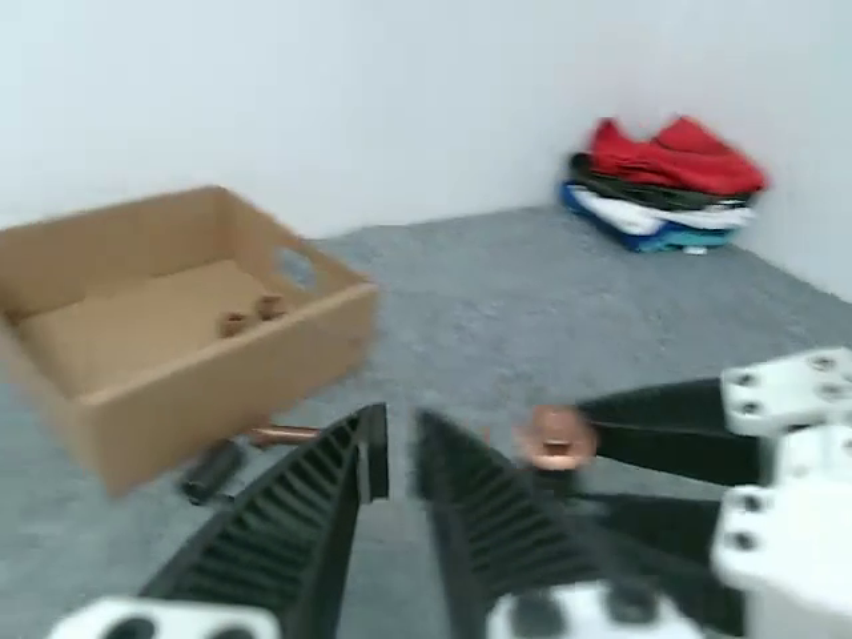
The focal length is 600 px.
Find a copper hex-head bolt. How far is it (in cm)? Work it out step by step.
Position in the image: (557, 439)
Endpoints: (557, 406), (557, 469)
Size in pixels = 469 - 406 = 63 px
Physical size ≈ 1.8 cm
Depth = focal length * physical size / size in pixels = 600 * 1.8 / 63 = 17.1 cm
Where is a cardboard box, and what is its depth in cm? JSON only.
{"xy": [116, 293], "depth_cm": 45.6}
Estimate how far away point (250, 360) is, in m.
0.34
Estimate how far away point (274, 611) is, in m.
0.08
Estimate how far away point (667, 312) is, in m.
0.56
